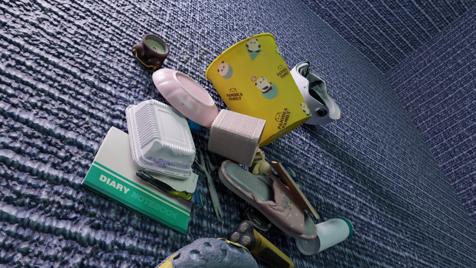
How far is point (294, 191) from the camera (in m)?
0.856
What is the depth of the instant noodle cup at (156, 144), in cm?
70.9
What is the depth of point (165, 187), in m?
0.643
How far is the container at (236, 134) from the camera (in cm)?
79.2
